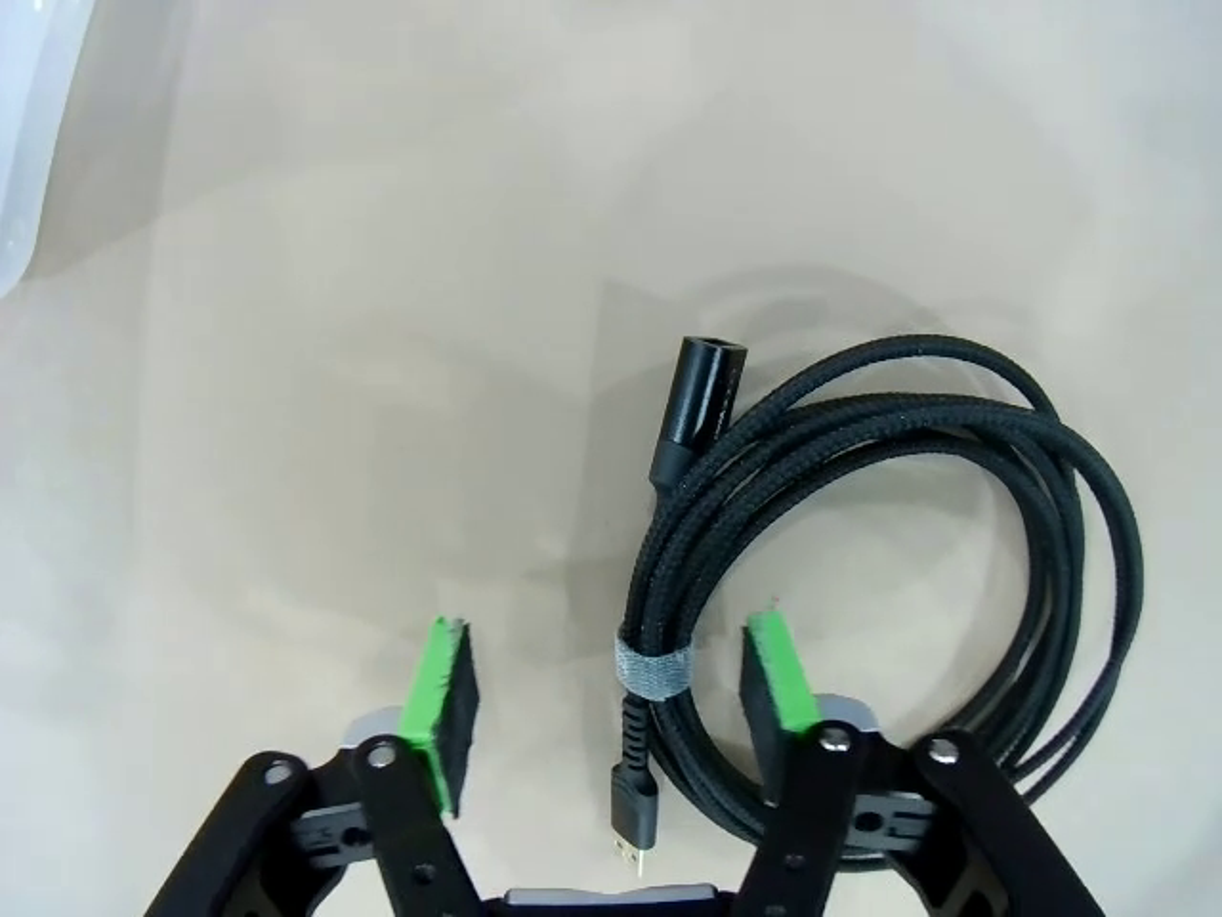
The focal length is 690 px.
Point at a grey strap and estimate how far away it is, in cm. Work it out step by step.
Position in the image: (655, 669)
Edge pixels: (617, 669), (691, 675)
Apparent size = sqrt((691 - 617)^2 + (675 - 669)^2) = 74 px
True size: about 1.6 cm
Depth = focal length * true size / apparent size = 690 * 1.6 / 74 = 14.9 cm
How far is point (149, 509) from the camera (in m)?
0.156
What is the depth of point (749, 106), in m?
0.138
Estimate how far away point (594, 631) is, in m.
0.164
